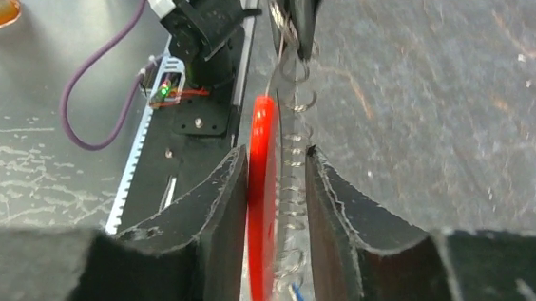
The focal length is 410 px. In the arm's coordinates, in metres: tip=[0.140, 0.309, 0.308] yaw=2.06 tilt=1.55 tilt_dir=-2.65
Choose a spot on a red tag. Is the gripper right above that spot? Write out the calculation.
Red tag: pixel (261, 188)
Where the gripper would land: (276, 154)
Error right in the picture: about -0.005 m
Error up in the picture: about -0.014 m
Picture right, in the arm's axes = (cos(yaw), sin(yaw)) = (cos(2.06), sin(2.06)) = (-0.470, 0.883)
Picture up, in the arm's axes = (-sin(yaw), cos(yaw)) = (-0.883, -0.470)
Move = error right * picture right + error up * picture up = -0.005 * (-0.470, 0.883) + (-0.014) * (-0.883, -0.470) = (0.015, 0.002) m
Target = tip + move = (0.140, 0.309) + (0.015, 0.002) = (0.155, 0.311) m
Distance to move = sqrt(0.015^2 + 0.002^2) = 0.015 m
Lined up (within 0.02 m)? 0.015 < 0.02, so yes
